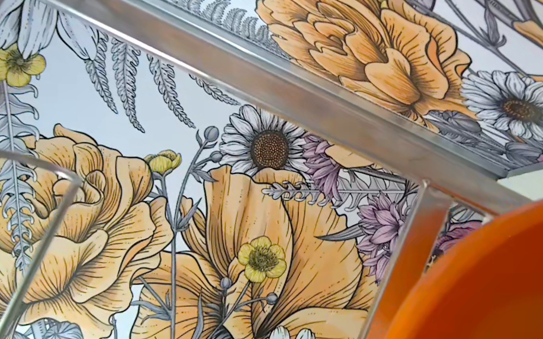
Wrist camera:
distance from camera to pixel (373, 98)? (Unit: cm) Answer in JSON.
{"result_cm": 52.3}
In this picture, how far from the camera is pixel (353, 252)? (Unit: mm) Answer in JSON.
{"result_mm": 548}
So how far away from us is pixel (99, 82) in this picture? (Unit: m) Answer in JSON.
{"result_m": 0.627}
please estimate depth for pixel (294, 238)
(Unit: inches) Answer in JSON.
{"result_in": 22.2}
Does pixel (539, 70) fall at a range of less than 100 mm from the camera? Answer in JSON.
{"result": false}
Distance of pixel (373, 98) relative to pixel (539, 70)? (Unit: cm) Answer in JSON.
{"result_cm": 26.6}
